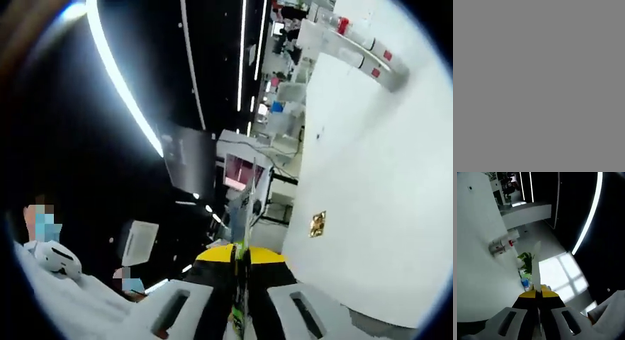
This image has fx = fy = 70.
Find how much deeper the green plant @ column 526, row 260 is than point column 509, row 305 in this image. A rough figure will do.

0.8 m

Is distance camera to point column 530, row 244 smaller than 2 m? (Y/N)

N

Please estimate how far point column 559, row 278 lies from the green plant @ column 526, row 260. A rough figure will do.

1.8 m

Give me the range from the camera to point column 541, row 211. A rough figure will do.

2.7 m

